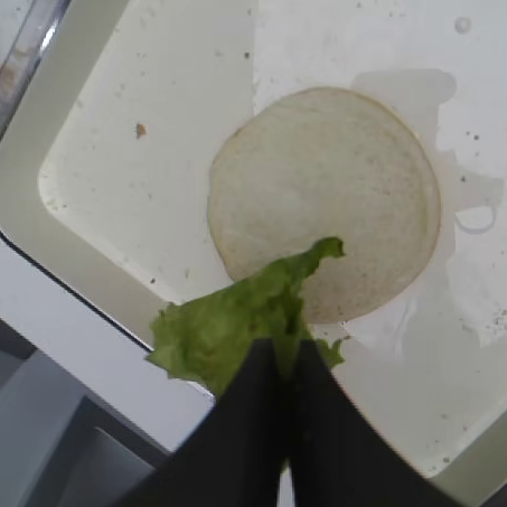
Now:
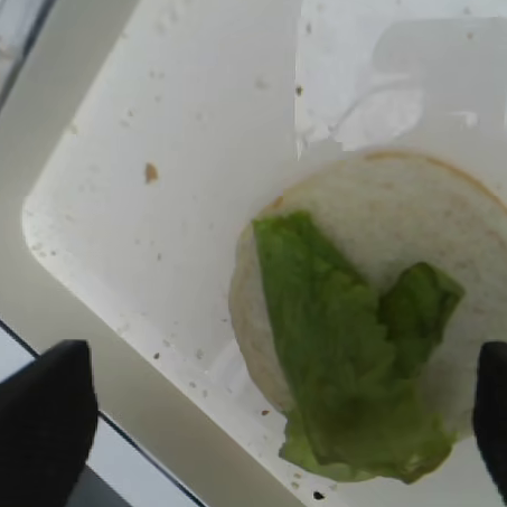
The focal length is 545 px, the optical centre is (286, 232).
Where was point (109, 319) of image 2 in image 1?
[112, 256]
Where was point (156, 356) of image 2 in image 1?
[152, 281]
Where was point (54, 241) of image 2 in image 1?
[65, 196]
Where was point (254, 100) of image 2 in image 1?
[215, 65]
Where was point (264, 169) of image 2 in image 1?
[226, 116]
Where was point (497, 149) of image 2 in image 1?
[385, 80]
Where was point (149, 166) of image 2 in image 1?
[139, 125]
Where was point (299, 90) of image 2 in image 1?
[246, 55]
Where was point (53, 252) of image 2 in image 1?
[64, 205]
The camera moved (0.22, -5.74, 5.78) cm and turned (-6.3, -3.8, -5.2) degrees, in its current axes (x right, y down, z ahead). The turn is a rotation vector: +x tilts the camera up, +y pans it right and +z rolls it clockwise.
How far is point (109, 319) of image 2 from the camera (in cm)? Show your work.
In image 1: (112, 256)
Lens distortion: small
With the camera's turn undone = (112, 256) rotated by (6.3, 3.8, 5.2) degrees = (152, 182)
Shift in y = 182 - 319 = -137 px
Pixels from centre = 182 - 232 = -50 px
Depth = (focal length * move down - pixels from centre * move ahead) / shift = (545 * (-5.74) - (-50) * 5.78) / (-137) = (-3128.3 - (-289)) / (-137) = -2839.3 / (-137) = 20.7 cm
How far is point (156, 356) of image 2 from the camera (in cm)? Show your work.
In image 1: (152, 281)
Lens distortion: small
With the camera's turn undone = (152, 281) rotated by (6.3, 3.8, 5.2) degrees = (189, 210)
Shift in y = 210 - 356 = -146 px
Pixels from centre = 210 - 232 = -22 px
Depth = (focal length * move down - pixels from centre * move ahead) / shift = (545 * (-5.74) - (-22) * 5.78) / (-146) = (-3128.3 - (-127.16)) / (-146) = -3001.14 / (-146) = 20.6 cm
